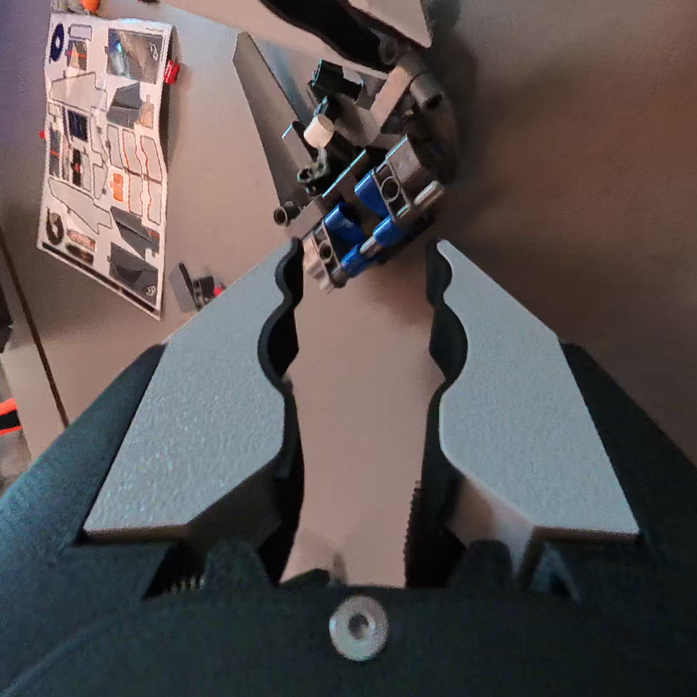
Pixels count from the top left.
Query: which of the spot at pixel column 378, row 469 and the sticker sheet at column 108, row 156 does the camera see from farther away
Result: the sticker sheet at column 108, row 156
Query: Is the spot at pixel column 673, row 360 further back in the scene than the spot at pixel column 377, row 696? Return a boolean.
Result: true
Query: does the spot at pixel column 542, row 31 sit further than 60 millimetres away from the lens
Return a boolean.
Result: true
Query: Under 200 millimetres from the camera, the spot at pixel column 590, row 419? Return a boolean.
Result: true
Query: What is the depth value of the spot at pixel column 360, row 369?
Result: 190 millimetres
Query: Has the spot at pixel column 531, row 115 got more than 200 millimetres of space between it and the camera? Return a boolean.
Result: false
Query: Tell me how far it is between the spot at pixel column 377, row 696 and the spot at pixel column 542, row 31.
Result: 141 millimetres
